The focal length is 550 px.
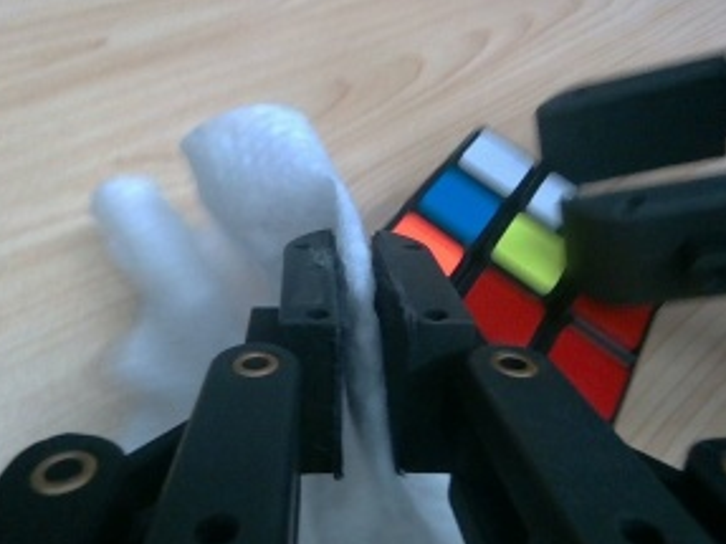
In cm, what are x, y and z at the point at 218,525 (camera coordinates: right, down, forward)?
(-1.0, 1.8, 3.8)

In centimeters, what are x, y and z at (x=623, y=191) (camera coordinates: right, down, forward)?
(4.6, -1.4, 10.3)

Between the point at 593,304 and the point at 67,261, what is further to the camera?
the point at 67,261

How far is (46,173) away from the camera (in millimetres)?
160

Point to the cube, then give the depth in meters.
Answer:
(504, 272), 0.117 meters

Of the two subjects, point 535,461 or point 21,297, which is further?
point 21,297

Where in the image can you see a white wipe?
(259,185)

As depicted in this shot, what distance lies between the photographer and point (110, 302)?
5.72 inches

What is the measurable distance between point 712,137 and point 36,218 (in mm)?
176

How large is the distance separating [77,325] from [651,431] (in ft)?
0.56

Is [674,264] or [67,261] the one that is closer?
[674,264]

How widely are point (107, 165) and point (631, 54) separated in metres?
0.27

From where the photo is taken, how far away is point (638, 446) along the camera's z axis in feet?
0.56

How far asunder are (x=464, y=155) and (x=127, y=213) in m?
0.09

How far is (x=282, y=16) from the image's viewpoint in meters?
0.23

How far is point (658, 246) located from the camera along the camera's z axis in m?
0.10

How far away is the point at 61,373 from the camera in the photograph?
0.433 ft

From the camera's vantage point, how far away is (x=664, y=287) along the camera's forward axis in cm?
10.7

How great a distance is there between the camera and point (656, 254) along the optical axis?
0.336 feet
